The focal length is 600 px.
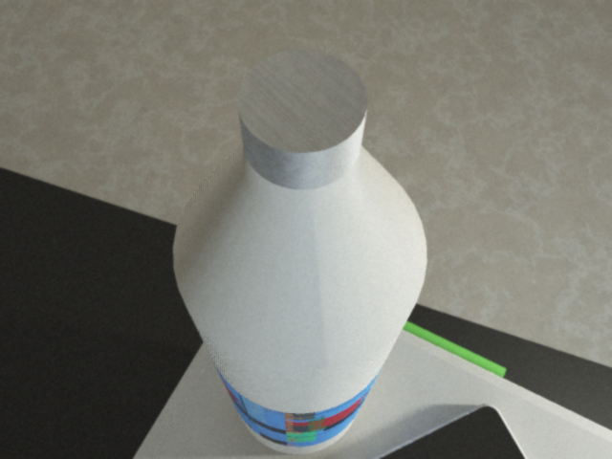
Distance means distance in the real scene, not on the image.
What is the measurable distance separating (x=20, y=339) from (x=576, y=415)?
663 millimetres

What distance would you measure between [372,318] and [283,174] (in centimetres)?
6.5

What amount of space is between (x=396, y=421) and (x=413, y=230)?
0.813ft

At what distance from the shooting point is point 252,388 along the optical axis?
0.230 meters

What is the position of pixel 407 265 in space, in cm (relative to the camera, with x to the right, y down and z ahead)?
(3.2, 1.1, 19.0)

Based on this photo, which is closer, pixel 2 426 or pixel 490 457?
pixel 490 457

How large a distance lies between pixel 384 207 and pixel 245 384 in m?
0.098

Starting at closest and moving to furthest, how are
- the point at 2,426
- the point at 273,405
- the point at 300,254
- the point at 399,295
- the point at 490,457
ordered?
the point at 300,254
the point at 399,295
the point at 273,405
the point at 490,457
the point at 2,426

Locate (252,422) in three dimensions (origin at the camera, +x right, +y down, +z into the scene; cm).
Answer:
(-2.9, 10.5, 32.4)

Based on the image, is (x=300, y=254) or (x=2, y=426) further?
(x=2, y=426)

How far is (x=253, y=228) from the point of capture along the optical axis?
16.1 centimetres

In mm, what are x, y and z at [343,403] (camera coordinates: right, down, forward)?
(16, 76, 260)

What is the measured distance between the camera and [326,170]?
13.9cm

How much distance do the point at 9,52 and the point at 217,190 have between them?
200.4cm

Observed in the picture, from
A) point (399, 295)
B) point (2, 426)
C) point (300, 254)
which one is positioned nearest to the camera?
point (300, 254)

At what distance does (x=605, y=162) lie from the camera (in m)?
1.722

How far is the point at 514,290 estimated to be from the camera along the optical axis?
1.540 metres

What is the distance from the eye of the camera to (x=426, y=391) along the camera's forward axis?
41.5 centimetres

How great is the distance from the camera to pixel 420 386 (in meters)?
0.417

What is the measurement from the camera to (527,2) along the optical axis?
6.585 ft

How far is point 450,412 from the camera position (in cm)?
40.9

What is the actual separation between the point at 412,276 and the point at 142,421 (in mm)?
626
